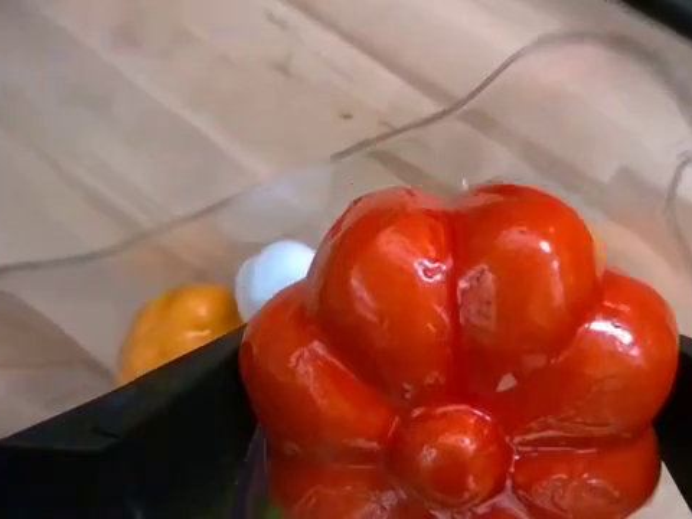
In the gripper's own frame, the red bell pepper near (457, 332)'s up/down displacement from the approach line is 2.2 centimeters up.
The distance from the camera to the red bell pepper near (457, 332) is 6.9 centimeters.
